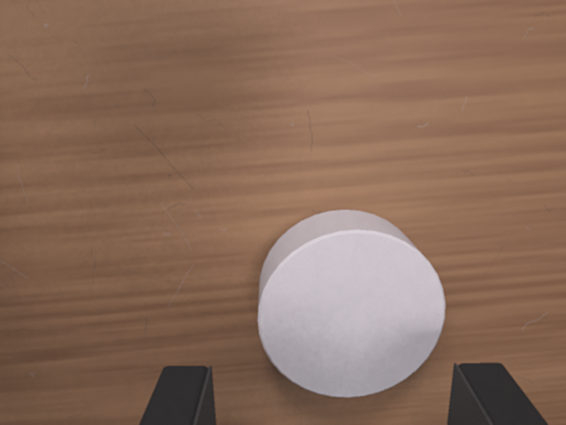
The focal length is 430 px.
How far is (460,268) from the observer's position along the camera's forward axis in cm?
15.0

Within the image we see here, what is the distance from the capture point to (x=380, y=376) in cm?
13.6

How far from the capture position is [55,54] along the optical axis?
0.414 ft

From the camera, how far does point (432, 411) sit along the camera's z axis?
0.549 feet

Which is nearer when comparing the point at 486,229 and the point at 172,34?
the point at 172,34

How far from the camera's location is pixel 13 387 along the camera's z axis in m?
0.158

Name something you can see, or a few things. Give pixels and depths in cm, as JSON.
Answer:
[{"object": "cylinder", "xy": [348, 305], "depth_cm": 12.9}]

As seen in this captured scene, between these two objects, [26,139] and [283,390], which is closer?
[26,139]

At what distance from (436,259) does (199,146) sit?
8.8 centimetres

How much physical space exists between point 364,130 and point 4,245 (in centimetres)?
12.3

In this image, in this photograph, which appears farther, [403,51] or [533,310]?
[533,310]

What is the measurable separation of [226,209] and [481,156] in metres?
0.084

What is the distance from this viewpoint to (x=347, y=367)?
0.135 m

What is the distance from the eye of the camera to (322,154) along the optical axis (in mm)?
137

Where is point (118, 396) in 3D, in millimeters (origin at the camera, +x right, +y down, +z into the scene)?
(-61, 68, 161)

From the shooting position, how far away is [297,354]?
0.436 feet

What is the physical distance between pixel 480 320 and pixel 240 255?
0.090 m

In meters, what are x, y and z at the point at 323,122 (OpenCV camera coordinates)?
(0.012, -0.028, 0.134)
